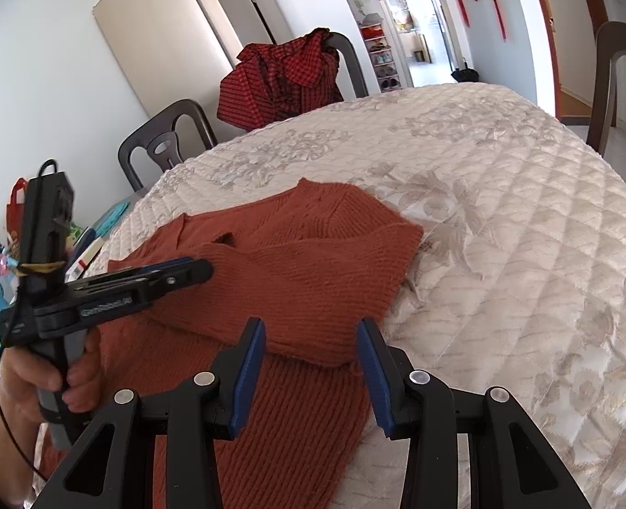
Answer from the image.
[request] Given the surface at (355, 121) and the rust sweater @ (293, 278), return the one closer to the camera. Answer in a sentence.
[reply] The surface at (355, 121) and the rust sweater @ (293, 278) differ in depth, and the closer of them is the rust sweater @ (293, 278).
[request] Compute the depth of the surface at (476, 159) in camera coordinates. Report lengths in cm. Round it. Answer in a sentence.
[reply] Relative to the camera, the surface at (476, 159) sits at a depth of 22 cm.
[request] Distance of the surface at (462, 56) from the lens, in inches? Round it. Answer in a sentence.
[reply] The camera is separated from the surface at (462, 56) by 91 in.
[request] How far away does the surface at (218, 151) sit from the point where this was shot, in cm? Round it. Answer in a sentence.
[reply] The surface at (218, 151) has a depth from the camera of 58 cm.
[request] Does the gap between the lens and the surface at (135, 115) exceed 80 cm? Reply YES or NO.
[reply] YES
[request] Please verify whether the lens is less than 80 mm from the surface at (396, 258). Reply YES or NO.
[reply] NO
